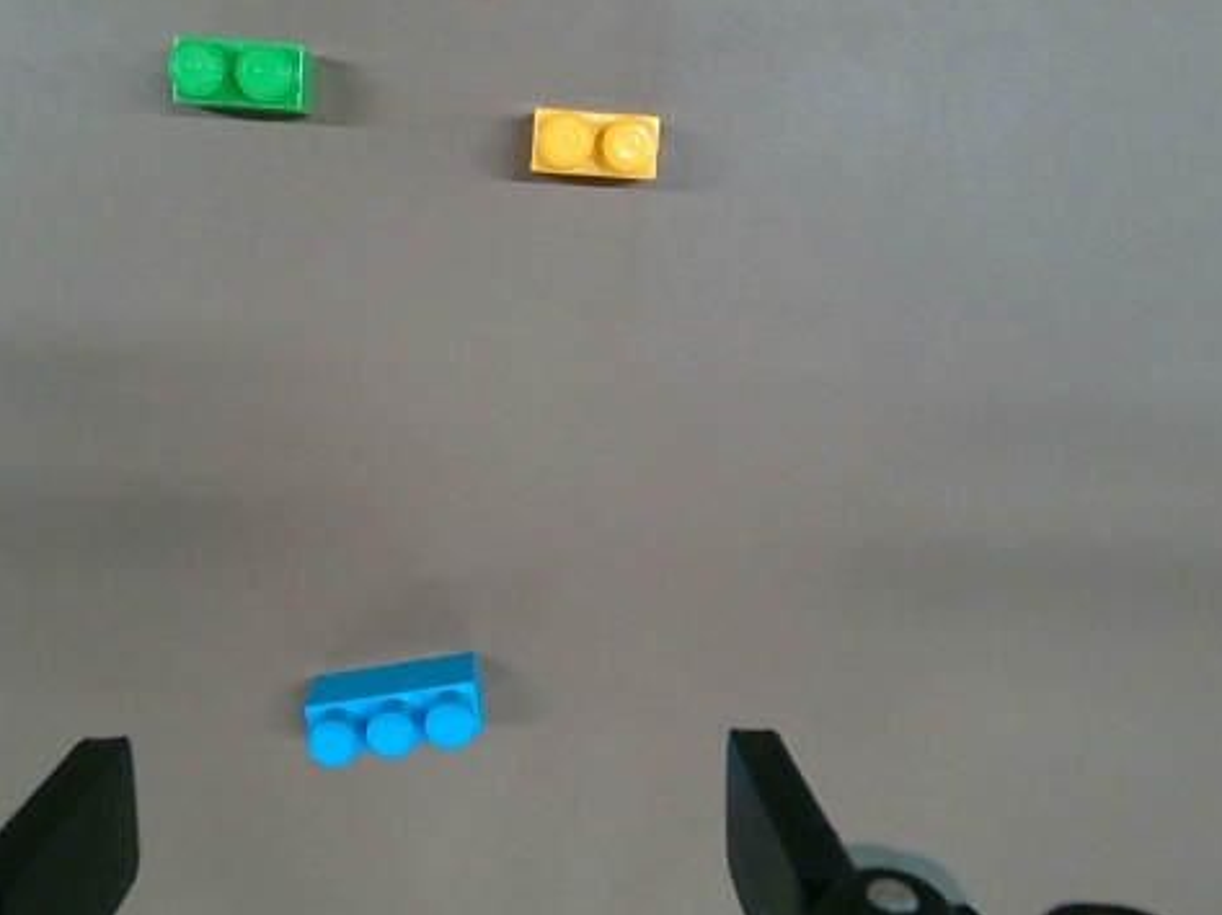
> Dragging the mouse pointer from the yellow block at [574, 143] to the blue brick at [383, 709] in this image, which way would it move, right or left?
Left
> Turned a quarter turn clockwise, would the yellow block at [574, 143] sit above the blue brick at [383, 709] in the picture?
No
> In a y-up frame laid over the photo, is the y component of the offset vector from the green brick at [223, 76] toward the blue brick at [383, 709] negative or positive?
Negative
